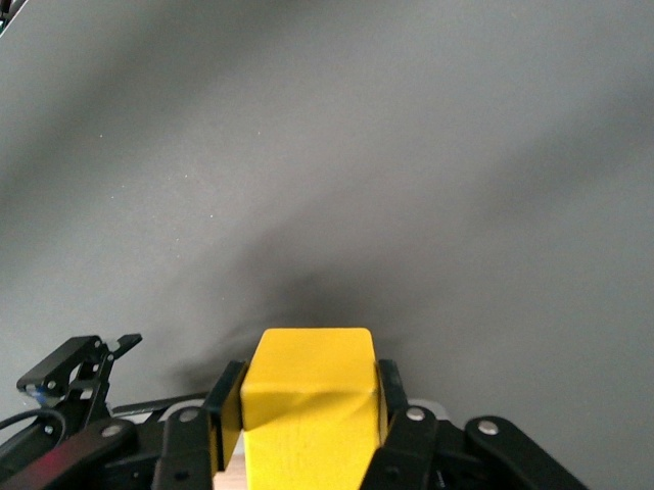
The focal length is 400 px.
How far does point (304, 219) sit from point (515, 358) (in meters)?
0.321

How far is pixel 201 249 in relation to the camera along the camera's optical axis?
19.56 inches

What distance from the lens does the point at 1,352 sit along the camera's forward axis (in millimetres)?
584

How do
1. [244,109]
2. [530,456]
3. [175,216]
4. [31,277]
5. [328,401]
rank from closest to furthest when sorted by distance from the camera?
[530,456] → [328,401] → [244,109] → [175,216] → [31,277]

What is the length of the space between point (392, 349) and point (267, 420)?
0.398 meters

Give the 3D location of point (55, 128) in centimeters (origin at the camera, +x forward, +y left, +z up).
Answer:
(46.5, 32.5, 14.1)

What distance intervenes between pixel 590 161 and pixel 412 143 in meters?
0.190

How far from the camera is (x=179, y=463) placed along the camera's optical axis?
0.287 ft

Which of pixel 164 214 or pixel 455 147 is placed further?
pixel 164 214

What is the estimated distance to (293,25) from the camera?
16.02 inches

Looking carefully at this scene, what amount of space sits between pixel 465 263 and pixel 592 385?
0.782ft

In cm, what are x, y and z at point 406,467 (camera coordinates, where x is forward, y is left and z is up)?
(8.6, -1.7, -4.8)

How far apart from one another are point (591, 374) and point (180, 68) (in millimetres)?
615

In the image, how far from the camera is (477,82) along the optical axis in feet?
1.334

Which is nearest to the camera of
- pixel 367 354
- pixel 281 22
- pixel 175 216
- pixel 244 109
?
pixel 367 354

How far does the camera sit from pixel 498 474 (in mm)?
93

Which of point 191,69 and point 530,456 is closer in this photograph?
point 530,456

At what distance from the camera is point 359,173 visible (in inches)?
17.65

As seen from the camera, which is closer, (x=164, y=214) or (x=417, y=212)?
(x=417, y=212)

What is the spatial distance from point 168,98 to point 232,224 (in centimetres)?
15.8

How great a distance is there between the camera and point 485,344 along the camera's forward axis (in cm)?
49.8

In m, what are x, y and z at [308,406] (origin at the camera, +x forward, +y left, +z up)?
(0.135, 0.007, -0.055)

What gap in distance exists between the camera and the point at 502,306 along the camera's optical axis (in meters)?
0.480
